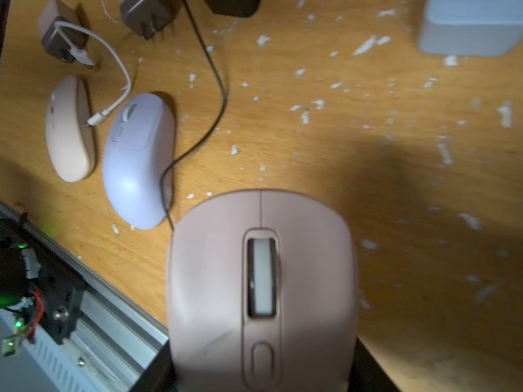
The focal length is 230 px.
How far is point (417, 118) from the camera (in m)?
0.13
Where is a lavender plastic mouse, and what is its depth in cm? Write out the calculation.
Position in the image: (138, 154)
Endpoints: (104, 155), (168, 164)
Apparent size = sqrt((168 - 104)**2 + (164 - 155)**2) = 65 px
Real size ~ 5.1 cm
Distance = focal length * real size / apparent size = 230 * 5.1 / 65 = 18.0 cm
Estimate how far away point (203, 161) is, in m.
0.19
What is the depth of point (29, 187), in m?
0.31
